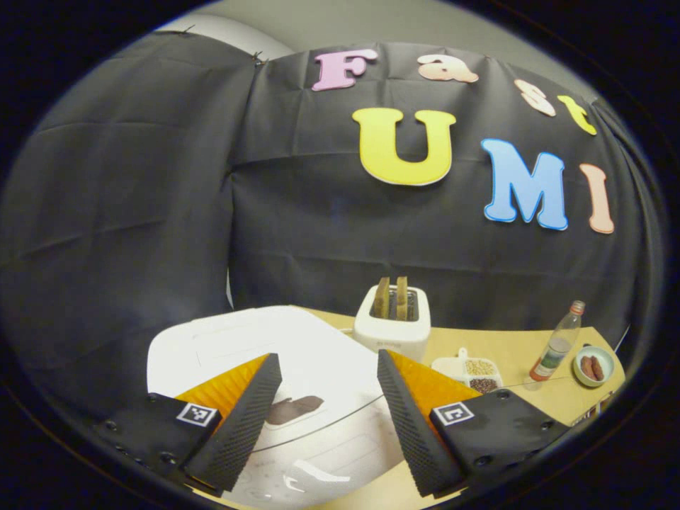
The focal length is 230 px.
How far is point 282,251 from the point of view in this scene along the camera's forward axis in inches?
32.46

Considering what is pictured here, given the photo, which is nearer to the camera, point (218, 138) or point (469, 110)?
point (469, 110)

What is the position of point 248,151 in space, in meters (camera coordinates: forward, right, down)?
(0.787, -0.368, -0.489)

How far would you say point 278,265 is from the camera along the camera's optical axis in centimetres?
84.3

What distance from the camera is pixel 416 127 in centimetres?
60.8

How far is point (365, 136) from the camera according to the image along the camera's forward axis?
65.6 centimetres

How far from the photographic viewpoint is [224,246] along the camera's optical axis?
816mm

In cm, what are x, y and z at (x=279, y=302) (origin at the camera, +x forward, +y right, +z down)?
(87.9, -24.6, 21.8)

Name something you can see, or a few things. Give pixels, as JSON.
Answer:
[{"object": "white rice cooker", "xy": [240, 340]}, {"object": "small bowl", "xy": [593, 365]}, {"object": "bottle", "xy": [556, 341]}, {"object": "white toaster", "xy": [392, 322]}]

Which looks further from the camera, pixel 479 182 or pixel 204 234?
pixel 204 234

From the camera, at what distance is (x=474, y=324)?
66.5 centimetres

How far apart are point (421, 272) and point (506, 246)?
31.6cm

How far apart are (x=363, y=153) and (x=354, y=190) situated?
0.15 metres

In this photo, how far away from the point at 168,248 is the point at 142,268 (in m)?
0.12

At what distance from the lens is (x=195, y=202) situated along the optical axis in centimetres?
66.9

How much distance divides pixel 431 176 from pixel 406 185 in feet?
0.29

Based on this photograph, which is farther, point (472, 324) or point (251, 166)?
point (251, 166)

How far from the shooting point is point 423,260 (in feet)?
2.25
